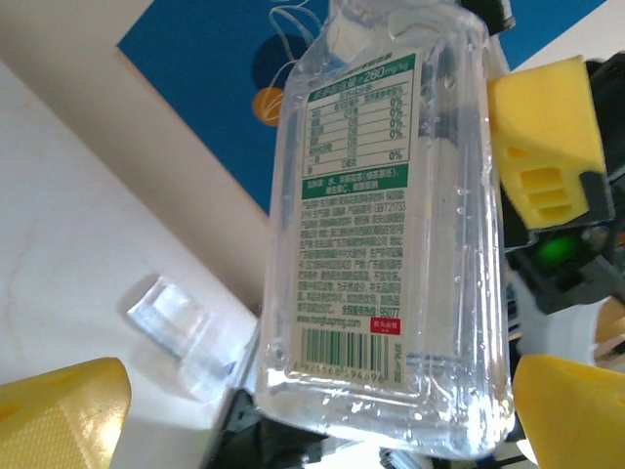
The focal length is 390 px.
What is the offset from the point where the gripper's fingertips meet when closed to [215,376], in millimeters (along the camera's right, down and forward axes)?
(-140, 167, 447)

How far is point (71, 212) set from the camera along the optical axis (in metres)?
0.51

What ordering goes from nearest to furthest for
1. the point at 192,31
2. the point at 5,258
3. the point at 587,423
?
1. the point at 587,423
2. the point at 5,258
3. the point at 192,31

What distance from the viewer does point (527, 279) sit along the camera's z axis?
288 millimetres

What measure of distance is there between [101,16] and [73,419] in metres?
0.69

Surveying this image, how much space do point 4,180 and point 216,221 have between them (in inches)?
12.34

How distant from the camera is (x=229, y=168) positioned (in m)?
0.66

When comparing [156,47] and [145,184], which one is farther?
[145,184]

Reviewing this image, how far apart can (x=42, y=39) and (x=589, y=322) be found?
82.1 cm

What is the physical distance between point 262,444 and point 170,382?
0.14 metres

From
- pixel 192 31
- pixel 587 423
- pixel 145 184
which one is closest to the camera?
pixel 587 423

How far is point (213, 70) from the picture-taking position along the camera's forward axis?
599 mm

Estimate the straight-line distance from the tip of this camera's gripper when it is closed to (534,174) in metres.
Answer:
0.09

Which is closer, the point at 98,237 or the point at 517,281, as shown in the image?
the point at 517,281

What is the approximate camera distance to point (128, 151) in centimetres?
66.3

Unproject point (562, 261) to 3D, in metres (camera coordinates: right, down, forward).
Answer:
(0.170, 0.019, 0.259)

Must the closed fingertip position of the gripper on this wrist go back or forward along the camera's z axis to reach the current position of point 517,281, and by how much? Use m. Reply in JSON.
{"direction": "forward", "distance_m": 0.222}

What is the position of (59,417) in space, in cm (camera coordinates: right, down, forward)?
(-4.8, 3.5, 7.2)

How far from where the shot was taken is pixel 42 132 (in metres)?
0.55

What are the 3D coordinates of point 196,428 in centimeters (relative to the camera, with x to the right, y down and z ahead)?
(-14.5, 24.2, 47.5)

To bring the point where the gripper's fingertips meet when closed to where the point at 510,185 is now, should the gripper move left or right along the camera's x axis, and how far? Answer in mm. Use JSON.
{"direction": "right", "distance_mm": 59}

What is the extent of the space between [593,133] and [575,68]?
0.062 ft

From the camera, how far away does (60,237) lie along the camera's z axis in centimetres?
47.5

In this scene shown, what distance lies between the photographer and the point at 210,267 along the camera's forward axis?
0.68 metres

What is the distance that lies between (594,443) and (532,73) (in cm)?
9.0

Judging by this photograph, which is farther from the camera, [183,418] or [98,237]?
[98,237]

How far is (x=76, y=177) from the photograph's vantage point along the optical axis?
553 millimetres
